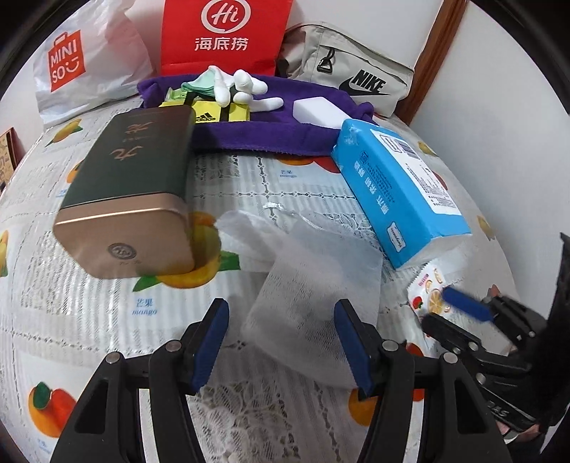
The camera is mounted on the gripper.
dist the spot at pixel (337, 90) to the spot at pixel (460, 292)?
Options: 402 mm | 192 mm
402 mm
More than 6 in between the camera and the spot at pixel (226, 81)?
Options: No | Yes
Yes
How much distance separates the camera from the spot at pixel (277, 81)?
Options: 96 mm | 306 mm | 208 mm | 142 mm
306 mm
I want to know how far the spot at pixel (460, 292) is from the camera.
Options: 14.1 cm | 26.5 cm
14.1 cm
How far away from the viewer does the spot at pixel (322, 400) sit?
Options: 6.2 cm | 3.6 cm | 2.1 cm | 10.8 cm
10.8 cm
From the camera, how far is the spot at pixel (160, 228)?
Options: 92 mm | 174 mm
92 mm
